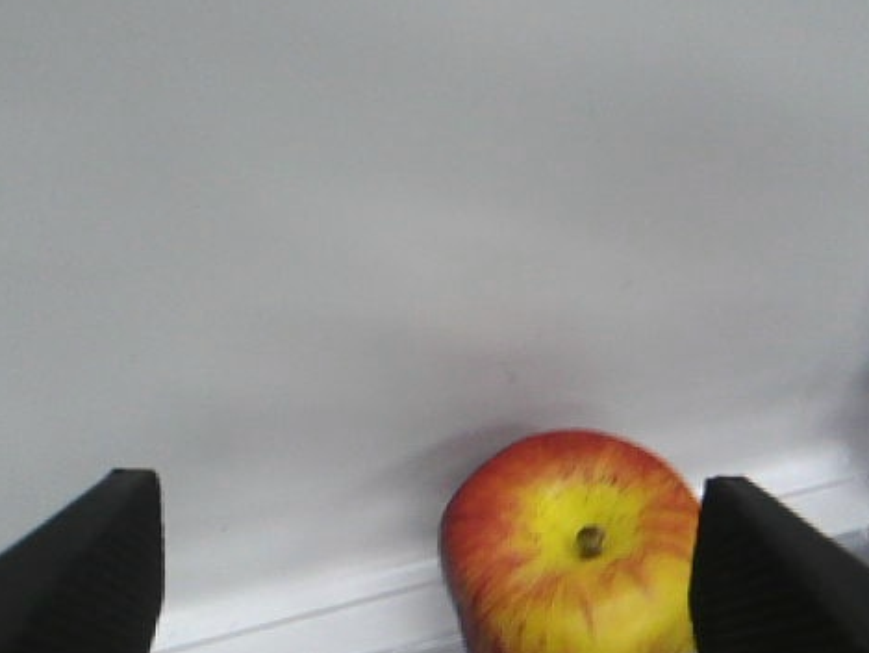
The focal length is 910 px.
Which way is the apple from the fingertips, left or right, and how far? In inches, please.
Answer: right: 1.2
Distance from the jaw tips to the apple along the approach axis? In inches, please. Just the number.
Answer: 2.6
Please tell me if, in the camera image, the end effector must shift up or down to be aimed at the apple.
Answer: down
